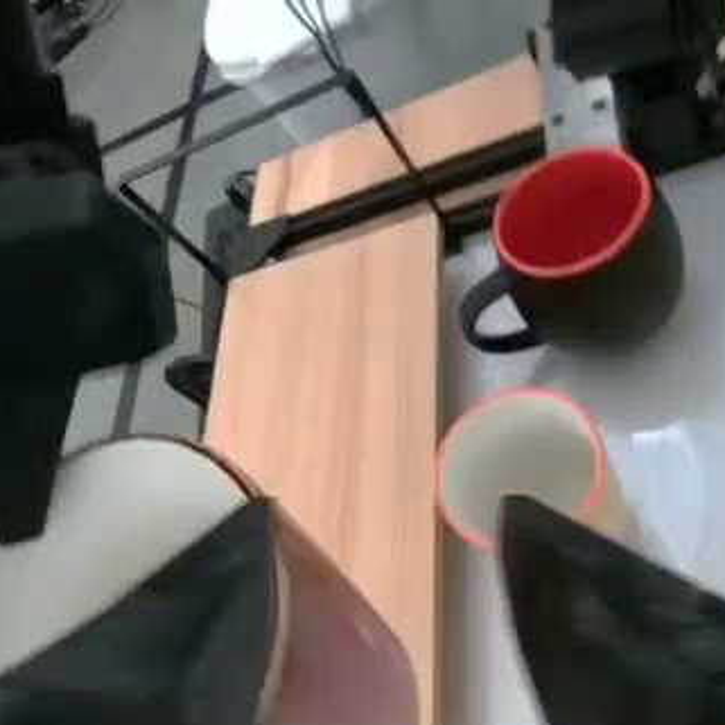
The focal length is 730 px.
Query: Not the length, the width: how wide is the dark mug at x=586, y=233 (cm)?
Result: Approximately 10.2 centimeters.
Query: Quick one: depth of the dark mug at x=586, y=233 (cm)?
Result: Close to 43.3 centimeters.
